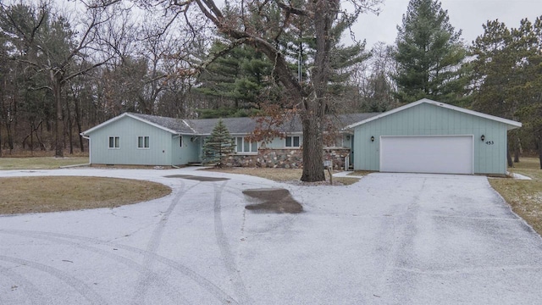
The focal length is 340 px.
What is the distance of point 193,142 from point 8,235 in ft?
58.9

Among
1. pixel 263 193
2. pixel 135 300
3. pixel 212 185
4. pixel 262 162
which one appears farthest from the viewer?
pixel 262 162

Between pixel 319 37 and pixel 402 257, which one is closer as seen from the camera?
pixel 402 257

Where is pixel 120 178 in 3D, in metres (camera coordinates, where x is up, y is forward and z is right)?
(-1.05, 13.89, -6.08)

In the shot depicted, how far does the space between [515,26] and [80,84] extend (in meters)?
38.2

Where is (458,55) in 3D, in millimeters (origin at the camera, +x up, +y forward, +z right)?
(7029, 24875, 13597)

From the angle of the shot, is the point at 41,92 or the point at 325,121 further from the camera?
the point at 41,92

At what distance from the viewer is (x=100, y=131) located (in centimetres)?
2256

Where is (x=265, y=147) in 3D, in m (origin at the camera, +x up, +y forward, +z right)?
(0.28, 20.41, -0.33)

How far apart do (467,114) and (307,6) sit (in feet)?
30.3

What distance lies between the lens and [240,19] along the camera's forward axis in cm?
1120

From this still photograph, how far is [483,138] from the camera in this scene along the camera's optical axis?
15.5 m

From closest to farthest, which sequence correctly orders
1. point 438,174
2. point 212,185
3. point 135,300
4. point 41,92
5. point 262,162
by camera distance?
point 135,300 < point 212,185 < point 438,174 < point 262,162 < point 41,92

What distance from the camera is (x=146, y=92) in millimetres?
30266

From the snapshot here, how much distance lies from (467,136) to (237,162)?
41.5 ft

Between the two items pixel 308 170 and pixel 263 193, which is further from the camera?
pixel 308 170

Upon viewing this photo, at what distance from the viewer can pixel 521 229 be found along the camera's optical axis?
19.0 ft

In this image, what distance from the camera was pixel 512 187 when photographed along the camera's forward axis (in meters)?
11.0

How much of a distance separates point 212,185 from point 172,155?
395 inches

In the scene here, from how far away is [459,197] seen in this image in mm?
9141

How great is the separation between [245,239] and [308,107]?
7802 mm

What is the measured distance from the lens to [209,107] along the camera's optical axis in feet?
122

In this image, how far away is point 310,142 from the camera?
1258 centimetres
